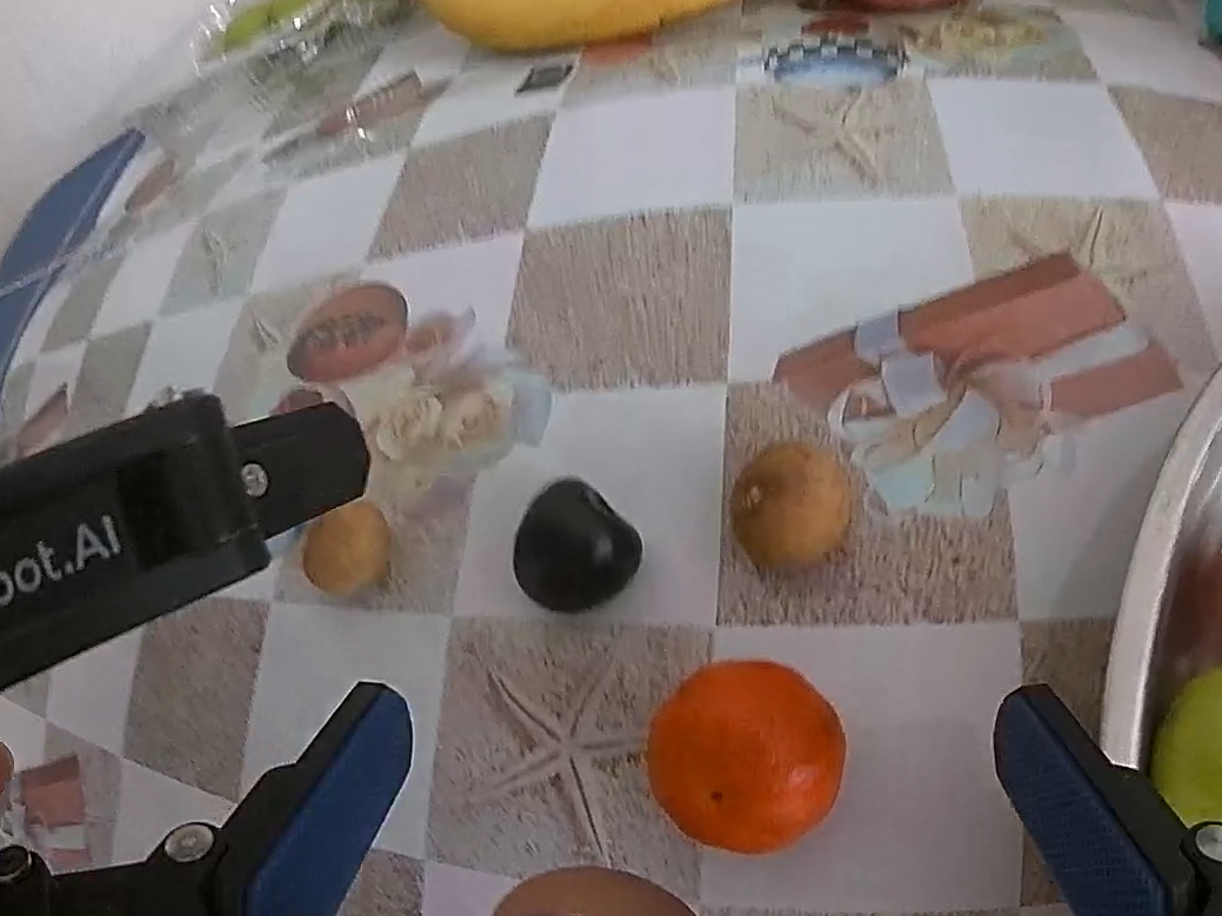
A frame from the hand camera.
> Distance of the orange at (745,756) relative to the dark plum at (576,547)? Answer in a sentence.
The straight-line distance between the dark plum and the orange is 0.057 meters.
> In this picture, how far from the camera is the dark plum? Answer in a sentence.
Along the camera's viewing axis, the dark plum is 0.148 meters out.
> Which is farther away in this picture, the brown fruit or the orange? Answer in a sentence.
Of the brown fruit and the orange, the more distant from the viewpoint is the brown fruit.
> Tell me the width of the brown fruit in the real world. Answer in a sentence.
To grasp the brown fruit, the gripper must open about 0.025 meters.
